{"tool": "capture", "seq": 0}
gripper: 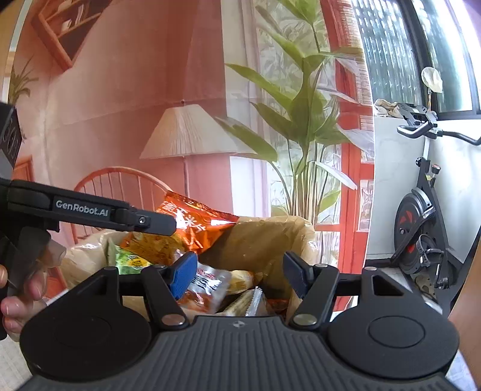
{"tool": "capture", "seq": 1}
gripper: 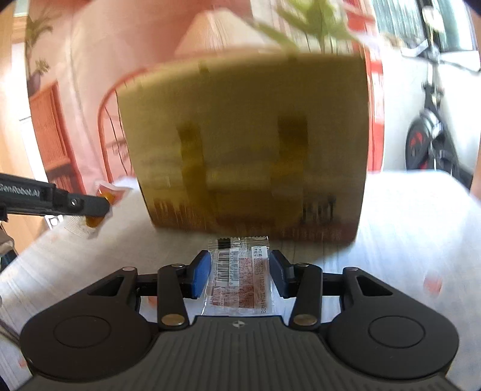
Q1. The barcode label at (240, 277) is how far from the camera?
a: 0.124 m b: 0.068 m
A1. a

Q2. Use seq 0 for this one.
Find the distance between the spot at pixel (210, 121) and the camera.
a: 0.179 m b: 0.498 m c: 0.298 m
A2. b

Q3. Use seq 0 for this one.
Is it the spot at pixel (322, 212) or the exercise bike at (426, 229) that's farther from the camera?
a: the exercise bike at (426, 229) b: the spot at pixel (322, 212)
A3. a

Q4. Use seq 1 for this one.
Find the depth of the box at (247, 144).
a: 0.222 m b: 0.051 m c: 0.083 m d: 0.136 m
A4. a

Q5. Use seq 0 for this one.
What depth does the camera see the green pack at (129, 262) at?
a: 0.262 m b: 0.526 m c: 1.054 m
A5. a

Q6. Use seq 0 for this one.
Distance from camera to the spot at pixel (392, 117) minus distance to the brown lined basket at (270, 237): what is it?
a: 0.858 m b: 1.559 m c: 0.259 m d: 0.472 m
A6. a

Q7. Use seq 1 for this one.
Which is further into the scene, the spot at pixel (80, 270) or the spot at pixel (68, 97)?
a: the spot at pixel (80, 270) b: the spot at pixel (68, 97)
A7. b

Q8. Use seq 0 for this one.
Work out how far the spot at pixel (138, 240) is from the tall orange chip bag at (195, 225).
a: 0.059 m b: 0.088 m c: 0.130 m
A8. b

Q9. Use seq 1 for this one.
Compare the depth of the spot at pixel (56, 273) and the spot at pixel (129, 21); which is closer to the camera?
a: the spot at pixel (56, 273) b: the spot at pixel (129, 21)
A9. a

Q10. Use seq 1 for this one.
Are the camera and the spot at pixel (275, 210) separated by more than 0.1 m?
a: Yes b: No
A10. a

